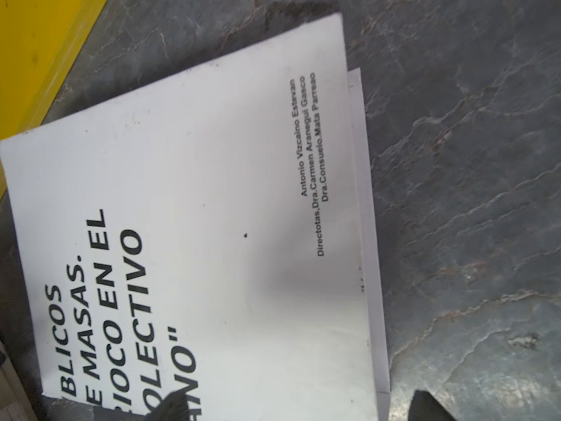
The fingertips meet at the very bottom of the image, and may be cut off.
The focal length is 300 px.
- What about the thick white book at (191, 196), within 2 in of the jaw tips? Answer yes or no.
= No
